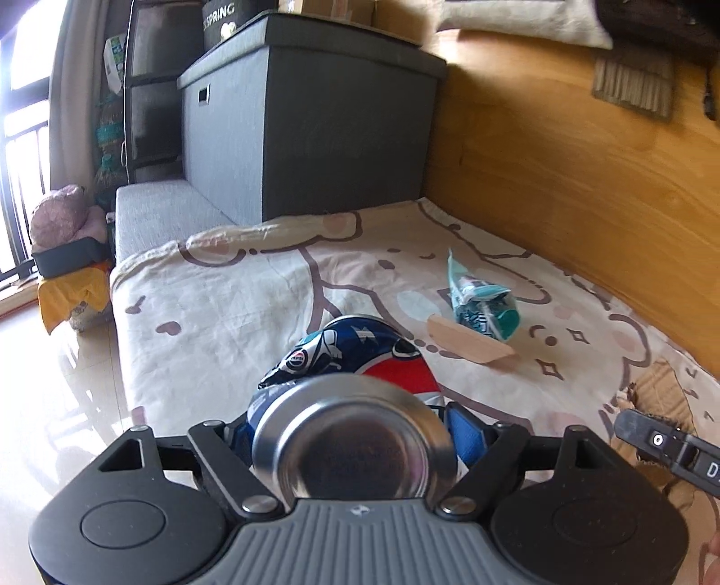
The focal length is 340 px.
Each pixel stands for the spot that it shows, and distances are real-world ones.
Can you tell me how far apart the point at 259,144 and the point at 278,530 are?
48.7cm

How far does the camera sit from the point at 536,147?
0.441 metres

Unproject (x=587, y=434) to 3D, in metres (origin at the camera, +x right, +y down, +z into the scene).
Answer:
(0.072, 0.033, 0.084)

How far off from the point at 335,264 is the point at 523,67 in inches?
18.65

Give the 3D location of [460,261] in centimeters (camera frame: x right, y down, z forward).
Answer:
(15.5, -10.2, 49.2)

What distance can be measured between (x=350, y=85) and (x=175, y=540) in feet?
1.825

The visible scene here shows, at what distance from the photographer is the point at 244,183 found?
1.611ft

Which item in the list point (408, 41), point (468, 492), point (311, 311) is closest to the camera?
point (468, 492)

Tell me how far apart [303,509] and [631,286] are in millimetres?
557

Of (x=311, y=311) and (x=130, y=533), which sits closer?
(x=130, y=533)

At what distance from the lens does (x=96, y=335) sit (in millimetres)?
1040

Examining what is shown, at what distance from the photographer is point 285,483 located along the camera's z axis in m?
0.097

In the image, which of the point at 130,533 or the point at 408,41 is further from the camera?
the point at 408,41

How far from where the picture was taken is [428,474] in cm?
10.2

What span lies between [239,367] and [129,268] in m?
0.238

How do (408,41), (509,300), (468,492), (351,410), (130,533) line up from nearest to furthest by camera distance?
(130,533)
(468,492)
(351,410)
(509,300)
(408,41)

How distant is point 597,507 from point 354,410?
0.075 m

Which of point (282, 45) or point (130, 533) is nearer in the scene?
point (130, 533)

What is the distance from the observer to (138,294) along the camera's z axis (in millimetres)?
324

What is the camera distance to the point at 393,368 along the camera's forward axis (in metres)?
0.147

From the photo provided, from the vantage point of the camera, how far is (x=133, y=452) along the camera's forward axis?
79mm

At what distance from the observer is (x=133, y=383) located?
234 millimetres

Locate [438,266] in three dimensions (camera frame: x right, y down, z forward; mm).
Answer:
(113, -89, 466)
